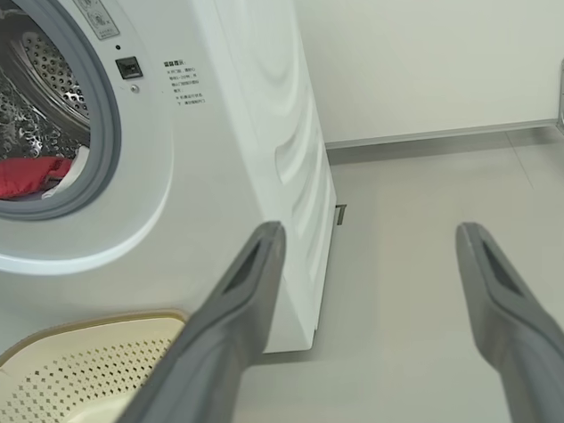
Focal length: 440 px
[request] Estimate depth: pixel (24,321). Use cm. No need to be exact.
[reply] 71 cm
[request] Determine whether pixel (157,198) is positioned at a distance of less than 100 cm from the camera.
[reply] Yes
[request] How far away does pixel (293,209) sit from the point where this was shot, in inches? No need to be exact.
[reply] 25 in
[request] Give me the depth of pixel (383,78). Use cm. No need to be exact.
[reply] 102 cm
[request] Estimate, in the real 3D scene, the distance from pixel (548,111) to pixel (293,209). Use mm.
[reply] 754 mm
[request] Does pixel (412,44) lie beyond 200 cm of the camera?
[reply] No
